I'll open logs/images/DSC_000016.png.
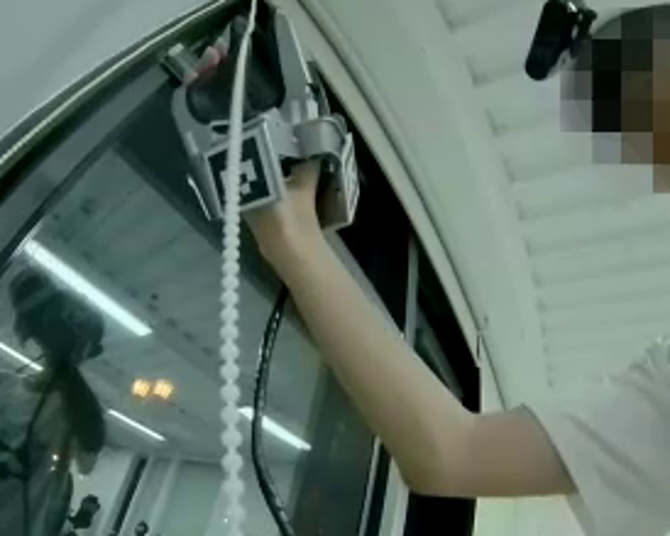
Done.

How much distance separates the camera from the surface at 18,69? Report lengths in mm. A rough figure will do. Maybe 260 millimetres.
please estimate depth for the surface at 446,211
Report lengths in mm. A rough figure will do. 1461 millimetres, roughly.
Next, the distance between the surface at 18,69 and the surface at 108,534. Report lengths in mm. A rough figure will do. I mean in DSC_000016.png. Somewhere around 454 millimetres.
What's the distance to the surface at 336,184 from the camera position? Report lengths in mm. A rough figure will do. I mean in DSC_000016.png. Depth: 334 millimetres.
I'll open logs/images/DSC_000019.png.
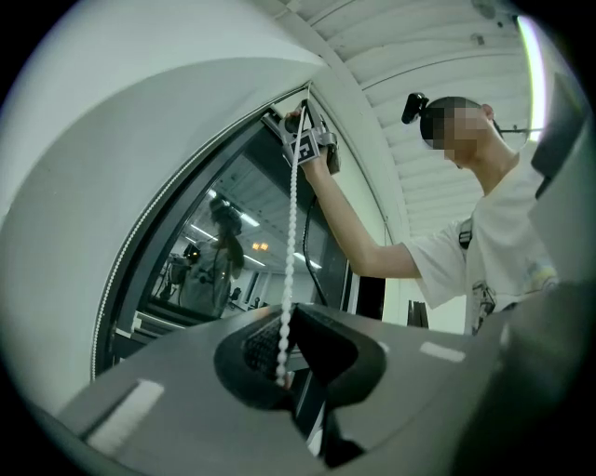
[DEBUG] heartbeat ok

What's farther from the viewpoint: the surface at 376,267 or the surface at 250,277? The surface at 250,277 is farther.
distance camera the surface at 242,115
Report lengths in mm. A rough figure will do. About 328 millimetres.
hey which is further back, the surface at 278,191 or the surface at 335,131 The surface at 335,131 sits farther back.
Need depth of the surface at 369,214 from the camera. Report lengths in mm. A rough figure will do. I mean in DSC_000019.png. Approximately 1107 millimetres.
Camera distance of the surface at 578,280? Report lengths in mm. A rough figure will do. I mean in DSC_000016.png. The surface at 578,280 sits about 1934 millimetres away.
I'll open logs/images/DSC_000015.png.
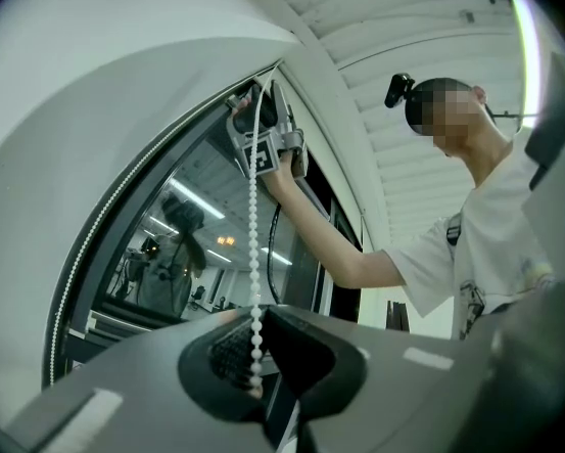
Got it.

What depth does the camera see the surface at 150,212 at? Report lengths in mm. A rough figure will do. Estimated at 229 millimetres.
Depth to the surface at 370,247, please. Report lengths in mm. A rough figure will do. The surface at 370,247 sits about 2029 millimetres away.
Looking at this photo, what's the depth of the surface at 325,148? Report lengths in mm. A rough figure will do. About 1050 millimetres.
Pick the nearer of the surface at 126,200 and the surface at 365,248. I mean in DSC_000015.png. The surface at 126,200, it seems.
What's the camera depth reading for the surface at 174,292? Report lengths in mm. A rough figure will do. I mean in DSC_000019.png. 222 millimetres or so.
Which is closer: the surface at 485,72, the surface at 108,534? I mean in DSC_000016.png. The nearer one is the surface at 108,534.
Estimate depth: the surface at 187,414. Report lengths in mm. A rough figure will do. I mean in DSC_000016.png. Approximately 348 millimetres.
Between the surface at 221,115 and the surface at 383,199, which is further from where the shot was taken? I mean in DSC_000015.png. The surface at 383,199 is farther.
